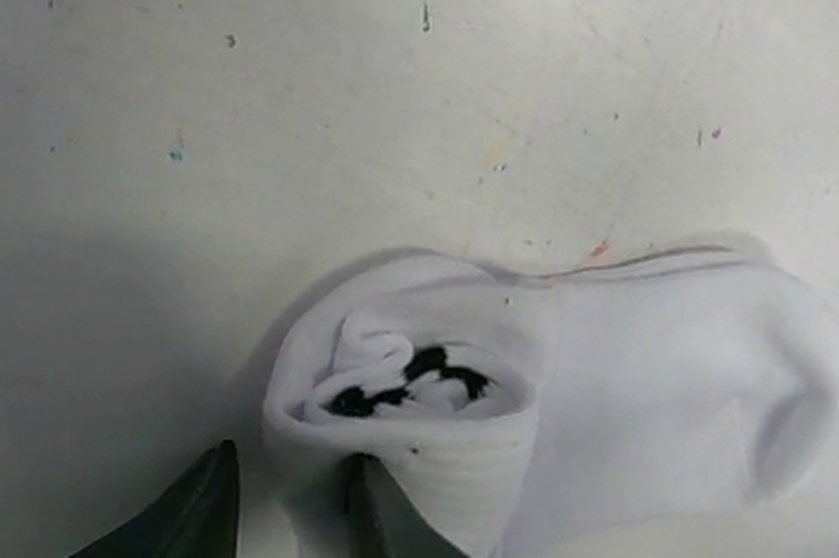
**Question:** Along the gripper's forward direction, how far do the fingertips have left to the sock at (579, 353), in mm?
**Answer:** Around 51 mm forward.

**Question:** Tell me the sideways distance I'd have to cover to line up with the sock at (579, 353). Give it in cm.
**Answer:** It's 6.5 cm right.

